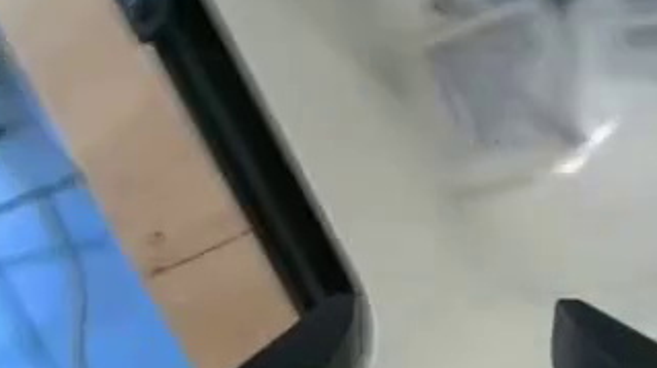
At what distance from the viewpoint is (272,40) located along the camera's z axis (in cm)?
21.1

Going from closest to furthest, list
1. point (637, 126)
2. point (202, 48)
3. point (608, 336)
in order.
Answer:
point (608, 336)
point (637, 126)
point (202, 48)

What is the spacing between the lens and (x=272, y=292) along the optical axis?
0.938 feet

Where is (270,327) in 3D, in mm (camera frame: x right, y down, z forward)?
(-24, 63, 293)

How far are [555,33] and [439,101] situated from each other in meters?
0.04

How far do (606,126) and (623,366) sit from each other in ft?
0.41

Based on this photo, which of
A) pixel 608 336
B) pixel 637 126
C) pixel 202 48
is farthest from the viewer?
pixel 202 48

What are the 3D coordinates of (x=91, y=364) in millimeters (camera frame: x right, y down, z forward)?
(-676, 525, 1983)

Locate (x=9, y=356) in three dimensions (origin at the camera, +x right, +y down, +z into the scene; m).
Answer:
(-1.009, 0.555, 2.219)

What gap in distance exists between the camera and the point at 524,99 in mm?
197

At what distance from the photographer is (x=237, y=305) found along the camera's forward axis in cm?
30.2

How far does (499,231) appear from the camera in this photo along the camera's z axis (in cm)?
21.4

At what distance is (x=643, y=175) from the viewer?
183 mm

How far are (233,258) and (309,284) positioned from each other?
0.05 metres

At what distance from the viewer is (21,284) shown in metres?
2.05

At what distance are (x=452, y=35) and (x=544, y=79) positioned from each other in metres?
0.03

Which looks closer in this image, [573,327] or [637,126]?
[573,327]

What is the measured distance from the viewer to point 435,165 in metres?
0.22

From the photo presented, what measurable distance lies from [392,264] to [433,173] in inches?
1.30

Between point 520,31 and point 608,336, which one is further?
point 520,31

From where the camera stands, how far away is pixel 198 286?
31.3 centimetres

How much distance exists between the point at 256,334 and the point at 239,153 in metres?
0.09

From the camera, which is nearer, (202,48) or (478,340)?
(478,340)
